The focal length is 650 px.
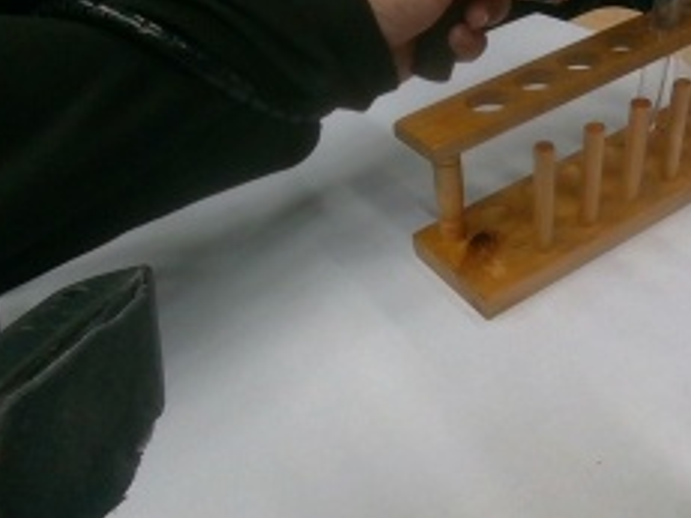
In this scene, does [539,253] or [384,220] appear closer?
[539,253]

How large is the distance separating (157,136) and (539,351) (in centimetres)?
19.9

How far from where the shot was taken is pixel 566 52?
1.090 feet

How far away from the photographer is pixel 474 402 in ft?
0.92

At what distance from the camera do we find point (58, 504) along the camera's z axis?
0.07 m

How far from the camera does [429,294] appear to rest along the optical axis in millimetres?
338

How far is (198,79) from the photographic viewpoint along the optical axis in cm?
29.9

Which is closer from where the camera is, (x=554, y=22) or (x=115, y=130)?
(x=115, y=130)

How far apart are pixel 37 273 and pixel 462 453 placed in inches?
8.05

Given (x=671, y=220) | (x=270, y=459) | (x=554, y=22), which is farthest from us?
(x=554, y=22)

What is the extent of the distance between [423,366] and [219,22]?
182 mm

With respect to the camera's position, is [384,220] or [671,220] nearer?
[671,220]

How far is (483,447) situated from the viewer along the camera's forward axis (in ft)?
0.86

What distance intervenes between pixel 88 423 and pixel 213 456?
22.5 centimetres

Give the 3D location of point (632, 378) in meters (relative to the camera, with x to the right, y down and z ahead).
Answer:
(0.125, 0.052, 0.272)

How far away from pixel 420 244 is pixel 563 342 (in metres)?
0.09

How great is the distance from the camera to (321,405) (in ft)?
0.97

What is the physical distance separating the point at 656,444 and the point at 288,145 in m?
0.22

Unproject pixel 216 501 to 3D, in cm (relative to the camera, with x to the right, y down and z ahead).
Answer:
(-5.2, 9.9, 27.0)

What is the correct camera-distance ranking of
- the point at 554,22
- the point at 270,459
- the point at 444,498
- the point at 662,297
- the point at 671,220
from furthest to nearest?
the point at 554,22 → the point at 671,220 → the point at 662,297 → the point at 270,459 → the point at 444,498

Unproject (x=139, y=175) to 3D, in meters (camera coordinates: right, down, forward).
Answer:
(-0.092, -0.038, 0.301)

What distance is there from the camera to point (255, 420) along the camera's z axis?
29.7cm

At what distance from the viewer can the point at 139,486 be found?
0.28 metres
